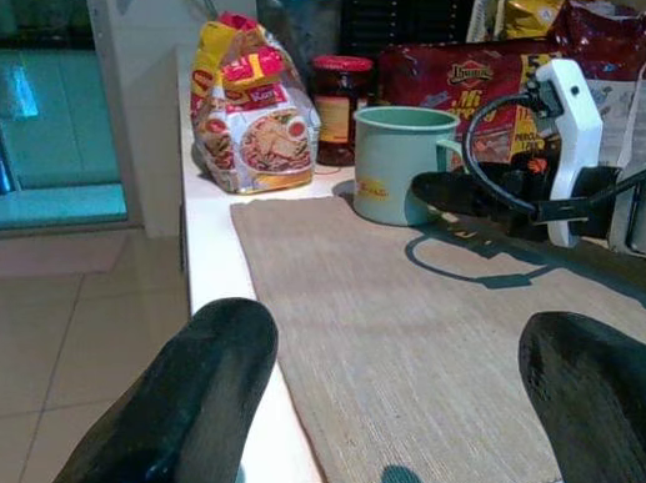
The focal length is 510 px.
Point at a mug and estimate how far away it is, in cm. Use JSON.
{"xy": [400, 162], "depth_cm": 38.7}
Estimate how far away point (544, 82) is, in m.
0.306
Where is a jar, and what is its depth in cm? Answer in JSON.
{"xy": [341, 89], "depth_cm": 51.4}
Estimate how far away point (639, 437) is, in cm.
6.4
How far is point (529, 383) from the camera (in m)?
0.103
